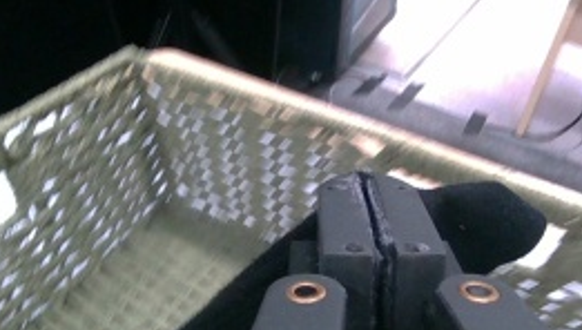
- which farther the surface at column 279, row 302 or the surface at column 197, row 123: surface at column 197, row 123
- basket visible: yes
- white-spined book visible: no
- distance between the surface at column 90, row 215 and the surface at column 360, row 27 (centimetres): 153.7
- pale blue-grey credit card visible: no
